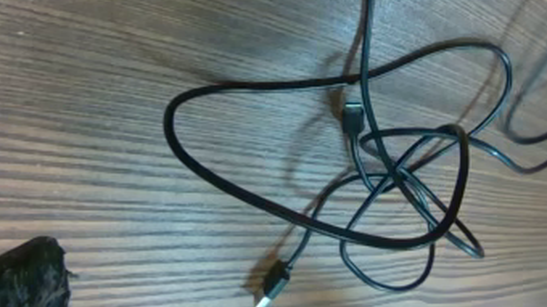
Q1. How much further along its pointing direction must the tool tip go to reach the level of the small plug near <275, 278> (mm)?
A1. 146 mm

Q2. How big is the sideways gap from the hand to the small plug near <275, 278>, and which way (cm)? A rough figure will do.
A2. Left 2 cm

